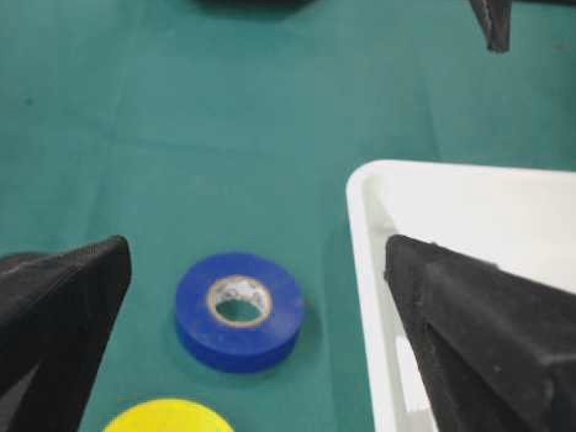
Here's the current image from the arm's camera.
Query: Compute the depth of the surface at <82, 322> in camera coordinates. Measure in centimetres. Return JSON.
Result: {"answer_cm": 12.7}
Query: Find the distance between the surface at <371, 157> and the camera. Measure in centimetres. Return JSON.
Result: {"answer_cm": 57.2}
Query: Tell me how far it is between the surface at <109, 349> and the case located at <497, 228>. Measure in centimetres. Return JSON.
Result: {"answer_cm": 26.2}
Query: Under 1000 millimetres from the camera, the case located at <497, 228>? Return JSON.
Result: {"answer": true}
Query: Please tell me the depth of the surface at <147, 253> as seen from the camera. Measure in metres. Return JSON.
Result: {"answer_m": 0.482}
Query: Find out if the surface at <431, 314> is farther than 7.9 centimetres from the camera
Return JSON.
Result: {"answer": true}
